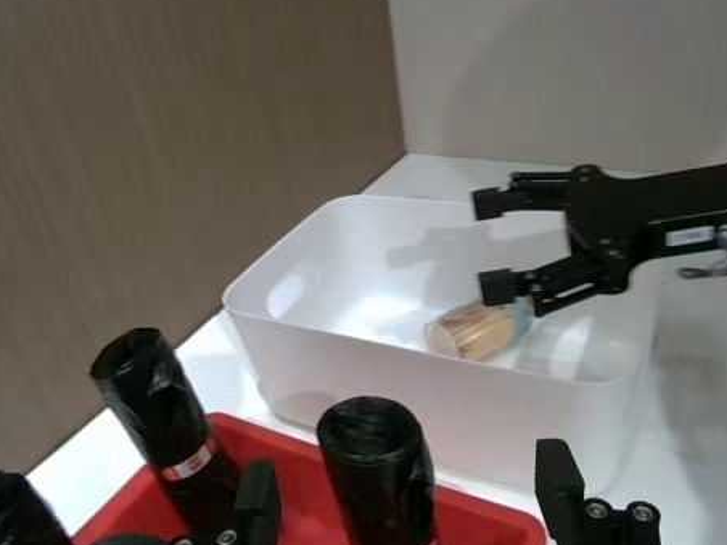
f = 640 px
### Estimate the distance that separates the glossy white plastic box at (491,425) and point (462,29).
59.4 cm

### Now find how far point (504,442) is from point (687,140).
52.9 cm

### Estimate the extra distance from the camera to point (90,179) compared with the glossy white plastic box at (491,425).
12.8 cm

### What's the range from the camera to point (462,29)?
81.6 cm

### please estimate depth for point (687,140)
74.1 cm

